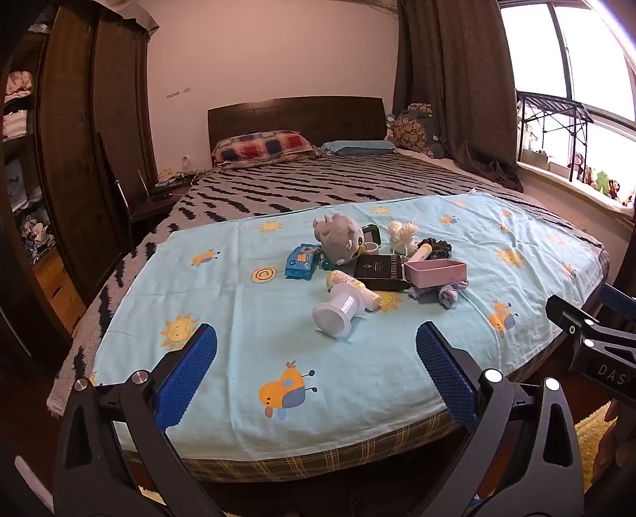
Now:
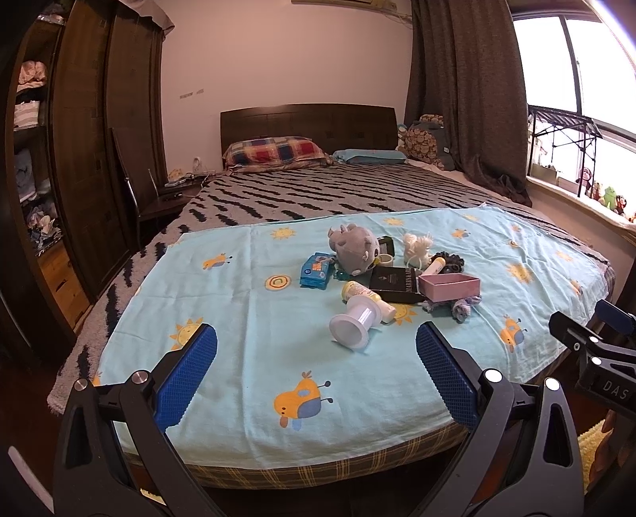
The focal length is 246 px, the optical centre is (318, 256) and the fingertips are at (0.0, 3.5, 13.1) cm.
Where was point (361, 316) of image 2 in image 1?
[344, 304]
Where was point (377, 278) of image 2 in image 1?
[362, 266]
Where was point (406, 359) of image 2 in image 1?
[391, 346]
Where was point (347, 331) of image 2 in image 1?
[331, 320]
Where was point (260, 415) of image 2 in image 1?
[246, 406]
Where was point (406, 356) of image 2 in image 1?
[392, 343]
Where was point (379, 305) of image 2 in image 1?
[362, 293]
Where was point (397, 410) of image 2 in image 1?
[383, 398]
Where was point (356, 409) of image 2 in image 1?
[341, 397]
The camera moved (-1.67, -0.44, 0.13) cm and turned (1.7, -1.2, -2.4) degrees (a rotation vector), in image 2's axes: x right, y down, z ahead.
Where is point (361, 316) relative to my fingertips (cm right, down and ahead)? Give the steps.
In image 1: (344, 304)
Lens distortion: too large to triangulate
Depth by eye: about 27.1 cm
Right of the camera: about 4.9 cm
Down from the camera: about 6.8 cm
Offset = (right, down, depth) - fingertips = (4.9, 6.8, 27.1) - (0.0, 3.5, 13.1) = (4.9, 3.3, 14.0) cm
Would the fingertips close on that exact spot? no
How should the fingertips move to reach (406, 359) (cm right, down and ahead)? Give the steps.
In image 1: (391, 346)
Lens distortion: too large to triangulate
Depth by eye: about 24.9 cm
Right of the camera: about 9.9 cm
Down from the camera: about 11.7 cm
Offset = (right, down, depth) - fingertips = (9.9, 11.7, 24.9) - (0.0, 3.5, 13.1) = (9.9, 8.2, 11.8) cm
Would the fingertips close on that exact spot? no
